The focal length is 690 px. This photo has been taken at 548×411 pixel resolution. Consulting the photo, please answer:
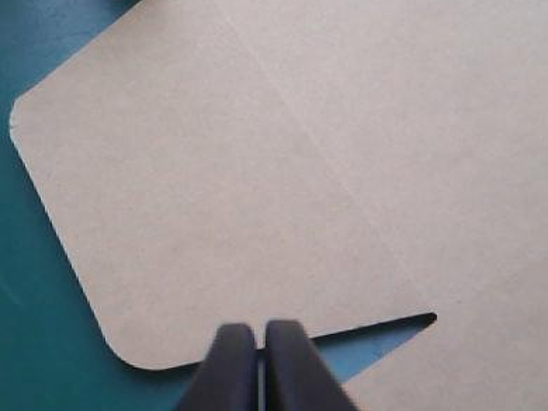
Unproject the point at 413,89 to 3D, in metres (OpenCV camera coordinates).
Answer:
(0.055, -0.046, 0.274)

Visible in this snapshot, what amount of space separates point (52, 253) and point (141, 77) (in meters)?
0.080

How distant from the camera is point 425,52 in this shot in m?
0.281

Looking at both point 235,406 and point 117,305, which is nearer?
point 235,406

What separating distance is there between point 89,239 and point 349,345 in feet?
0.329

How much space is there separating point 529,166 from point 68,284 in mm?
172

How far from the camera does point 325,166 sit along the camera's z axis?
26.1 centimetres

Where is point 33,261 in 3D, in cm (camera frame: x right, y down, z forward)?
(-8.6, 2.0, 24.8)

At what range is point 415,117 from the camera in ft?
0.882

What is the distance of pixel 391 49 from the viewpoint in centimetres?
28.2

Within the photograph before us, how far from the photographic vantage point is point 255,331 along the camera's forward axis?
0.227 meters

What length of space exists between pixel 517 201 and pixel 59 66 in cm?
18.6

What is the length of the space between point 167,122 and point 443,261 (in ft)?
0.381

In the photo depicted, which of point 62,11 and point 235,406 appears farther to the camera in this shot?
point 62,11

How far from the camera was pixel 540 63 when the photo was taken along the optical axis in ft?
0.909

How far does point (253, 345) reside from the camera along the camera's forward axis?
4.19 inches

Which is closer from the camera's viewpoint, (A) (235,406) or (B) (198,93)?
(A) (235,406)

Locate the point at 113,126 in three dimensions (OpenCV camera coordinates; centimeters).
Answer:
(-6.3, -3.1, 27.1)

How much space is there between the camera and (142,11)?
11.53 inches

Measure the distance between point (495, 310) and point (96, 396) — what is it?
13.5 centimetres

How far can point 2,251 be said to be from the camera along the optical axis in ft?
0.819
